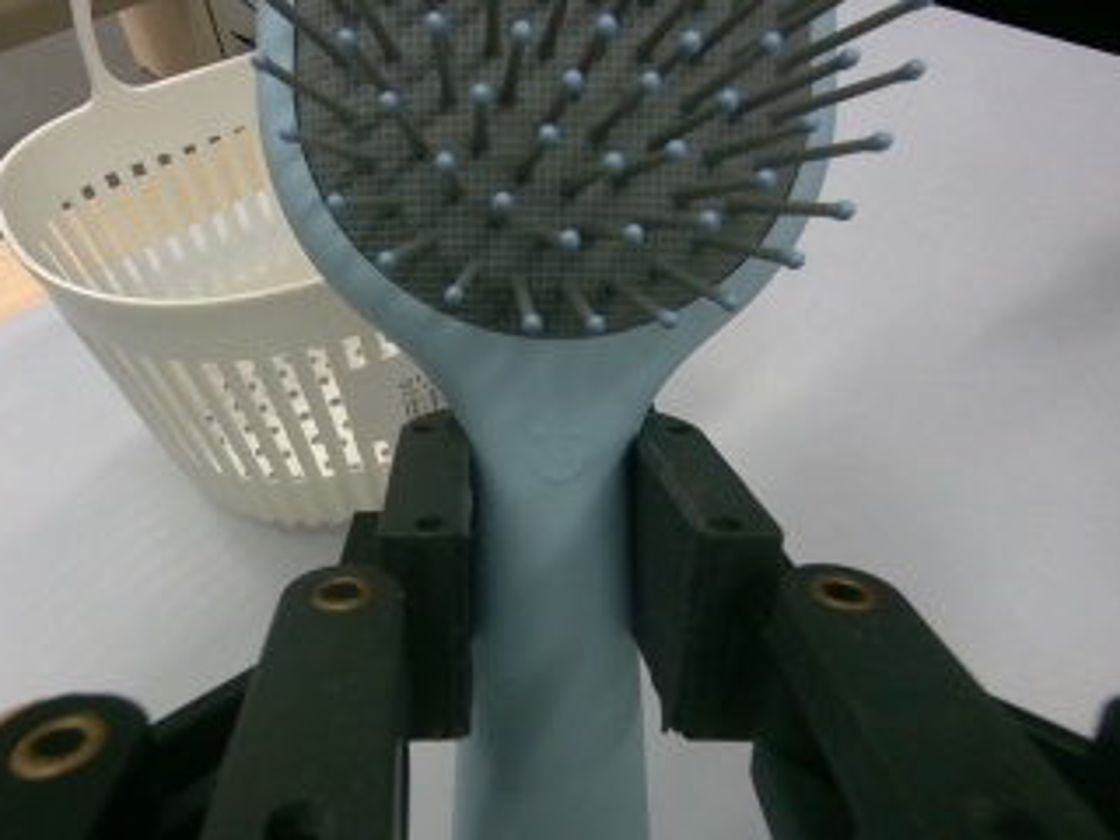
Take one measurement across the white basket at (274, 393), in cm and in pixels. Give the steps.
Real span: about 13.9 cm
Edge pixels: (91, 88), (337, 521)
Span in pixels = sqrt((337 - 91)^2 + (521 - 88)^2) = 498 px
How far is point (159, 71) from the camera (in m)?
1.917
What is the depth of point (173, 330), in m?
0.160
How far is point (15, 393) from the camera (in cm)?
28.8
